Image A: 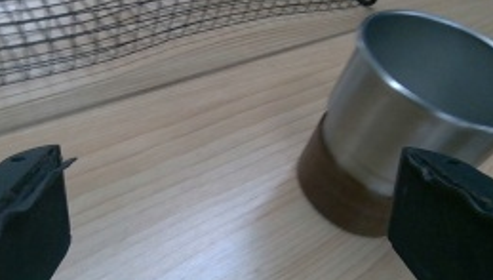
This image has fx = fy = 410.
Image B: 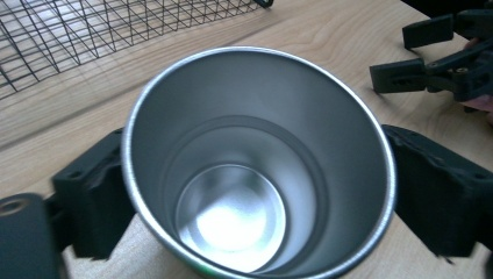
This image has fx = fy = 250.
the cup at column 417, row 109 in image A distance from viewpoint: 156 millimetres.
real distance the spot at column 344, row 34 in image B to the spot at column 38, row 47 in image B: 272 millimetres.
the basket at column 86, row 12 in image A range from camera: 286 millimetres.
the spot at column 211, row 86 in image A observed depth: 266 millimetres.
